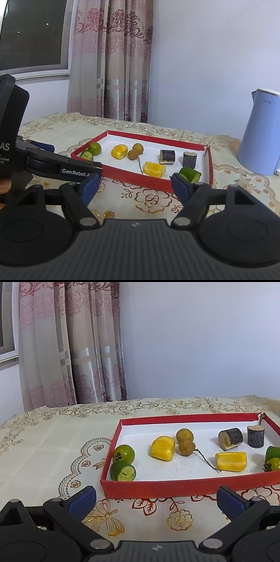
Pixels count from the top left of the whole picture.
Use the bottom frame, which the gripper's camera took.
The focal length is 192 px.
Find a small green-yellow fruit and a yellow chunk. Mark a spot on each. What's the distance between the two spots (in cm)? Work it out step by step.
Small green-yellow fruit: at (275, 464), depth ≈ 23.8 cm
Yellow chunk: at (163, 448), depth ≈ 30.6 cm
Difference in the image plane ≈ 16.4 cm
Depth difference = 30.6 - 23.8 = 6.8 cm
Total distance = √(difference in the image plane² + depth difference²) = √(16.4² + 6.8²) = 17.8 cm
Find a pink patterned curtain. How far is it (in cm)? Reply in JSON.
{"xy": [69, 343], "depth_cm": 73.1}
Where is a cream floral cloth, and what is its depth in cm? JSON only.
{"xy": [38, 438], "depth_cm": 40.3}
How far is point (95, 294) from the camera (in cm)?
75.4
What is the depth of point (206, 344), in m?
0.992
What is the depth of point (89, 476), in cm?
28.9
